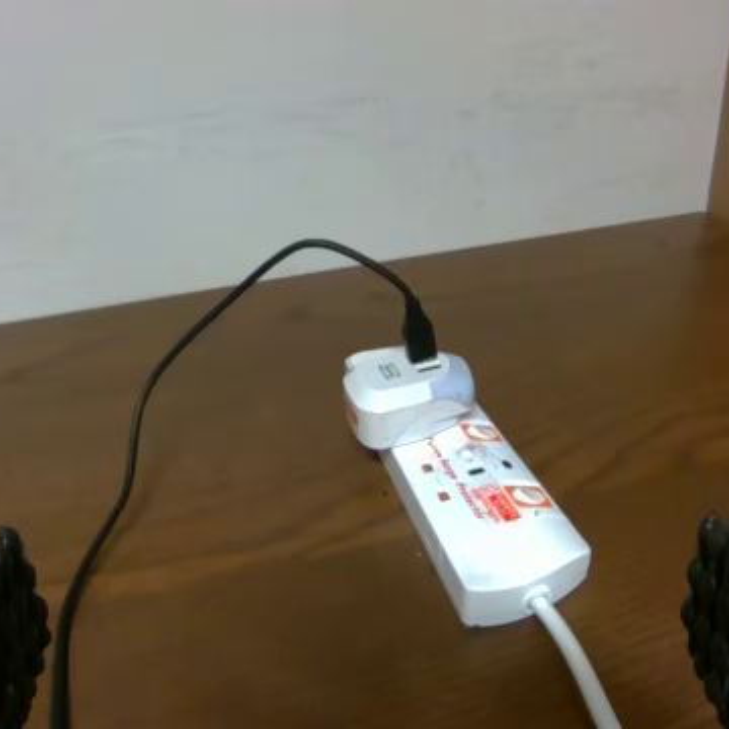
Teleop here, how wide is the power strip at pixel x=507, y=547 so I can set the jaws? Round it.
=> Approx. 6 centimeters
